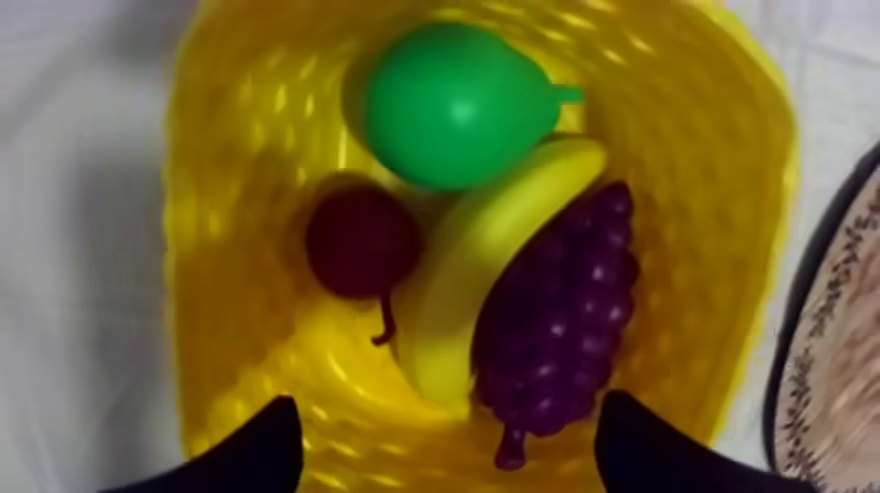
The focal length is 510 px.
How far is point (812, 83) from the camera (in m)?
0.219
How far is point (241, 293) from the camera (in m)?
0.180
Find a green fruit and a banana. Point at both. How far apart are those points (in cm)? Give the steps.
Green fruit: at (462, 100), depth ≈ 17.1 cm
Banana: at (499, 214), depth ≈ 20.0 cm
Difference in the image plane ≈ 4.1 cm
Depth difference = 20.0 − 17.1 = 2.9 cm
Total distance = √(difference in the image plane² + depth difference²) = √(4.1² + 2.9²) = 5.0 cm
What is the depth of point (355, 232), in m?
0.204
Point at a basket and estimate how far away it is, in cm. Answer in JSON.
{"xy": [405, 449], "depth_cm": 23.5}
